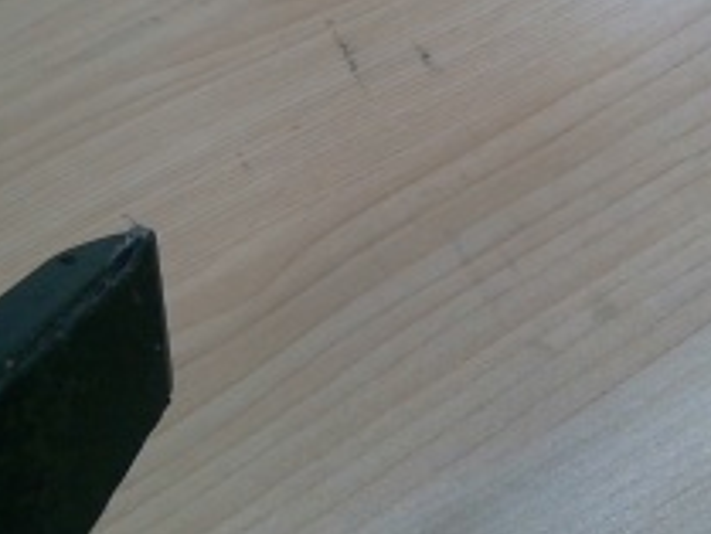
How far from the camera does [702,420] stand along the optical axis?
0.141 m

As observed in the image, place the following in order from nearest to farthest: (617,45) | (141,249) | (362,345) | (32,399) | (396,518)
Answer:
1. (32,399)
2. (141,249)
3. (396,518)
4. (362,345)
5. (617,45)

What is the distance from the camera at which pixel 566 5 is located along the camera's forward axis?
0.212m

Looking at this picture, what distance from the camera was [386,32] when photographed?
0.759ft

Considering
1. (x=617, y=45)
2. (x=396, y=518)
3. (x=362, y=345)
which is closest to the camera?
(x=396, y=518)

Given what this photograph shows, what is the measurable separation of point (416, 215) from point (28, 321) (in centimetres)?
12.5

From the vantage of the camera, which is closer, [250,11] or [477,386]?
[477,386]

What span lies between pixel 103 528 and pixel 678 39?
189mm

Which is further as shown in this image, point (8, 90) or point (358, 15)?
point (8, 90)

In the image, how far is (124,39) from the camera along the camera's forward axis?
0.904 ft

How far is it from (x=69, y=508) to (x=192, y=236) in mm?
138

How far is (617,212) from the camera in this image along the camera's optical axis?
171 mm

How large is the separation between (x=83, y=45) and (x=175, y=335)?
0.468 feet

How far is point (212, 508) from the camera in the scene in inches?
6.62

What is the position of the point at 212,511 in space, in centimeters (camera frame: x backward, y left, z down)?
(-16.8, 3.0, 5.3)

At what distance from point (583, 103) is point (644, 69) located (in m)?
0.020

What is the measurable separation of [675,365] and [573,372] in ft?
0.069

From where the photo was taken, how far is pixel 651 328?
154mm

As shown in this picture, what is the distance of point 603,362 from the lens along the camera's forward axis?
15.4cm

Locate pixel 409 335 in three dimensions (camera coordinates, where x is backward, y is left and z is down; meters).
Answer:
(-0.173, -0.013, 0.016)

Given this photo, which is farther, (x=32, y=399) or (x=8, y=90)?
(x=8, y=90)

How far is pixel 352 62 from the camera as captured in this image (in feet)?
0.751

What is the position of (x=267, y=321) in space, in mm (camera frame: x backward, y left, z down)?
(-189, 21, 13)
